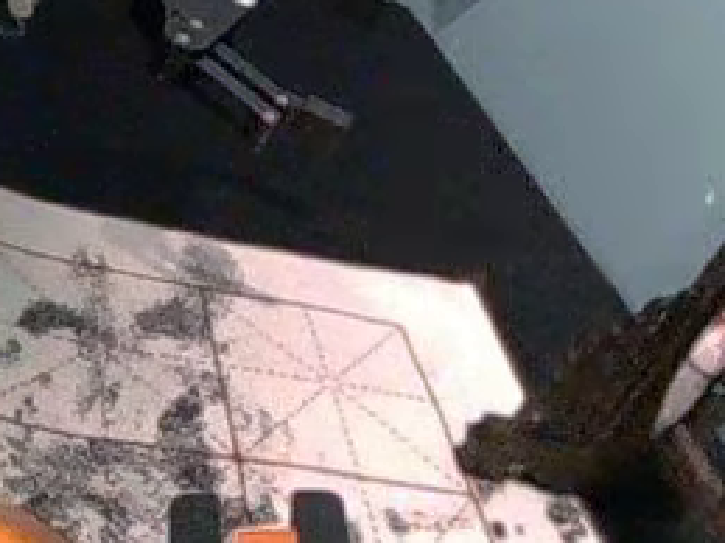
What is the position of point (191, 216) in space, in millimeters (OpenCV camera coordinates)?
(-81, -26, 518)

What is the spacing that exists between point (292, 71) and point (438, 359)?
271 mm

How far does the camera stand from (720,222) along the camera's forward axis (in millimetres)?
585

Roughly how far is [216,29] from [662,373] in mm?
209

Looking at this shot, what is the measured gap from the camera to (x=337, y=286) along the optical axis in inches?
20.66

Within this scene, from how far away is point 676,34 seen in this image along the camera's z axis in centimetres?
63.6

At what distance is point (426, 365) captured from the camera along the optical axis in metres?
0.504

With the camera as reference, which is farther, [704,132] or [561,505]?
[704,132]

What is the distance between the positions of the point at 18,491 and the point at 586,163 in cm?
44.1

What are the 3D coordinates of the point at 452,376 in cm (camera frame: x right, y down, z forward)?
(3.8, 4.5, 50.4)

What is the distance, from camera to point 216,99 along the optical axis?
1.290 feet

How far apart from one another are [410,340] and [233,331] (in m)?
0.090

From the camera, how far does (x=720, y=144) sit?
23.40 inches

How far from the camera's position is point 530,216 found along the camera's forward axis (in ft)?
2.212

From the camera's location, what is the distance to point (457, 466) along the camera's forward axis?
1.495ft

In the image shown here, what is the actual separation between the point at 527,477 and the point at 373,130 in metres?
0.281

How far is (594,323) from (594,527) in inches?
6.22

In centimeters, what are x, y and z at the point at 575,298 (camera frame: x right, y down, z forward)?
(11.1, 1.3, 61.2)

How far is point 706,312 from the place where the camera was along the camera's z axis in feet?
1.371
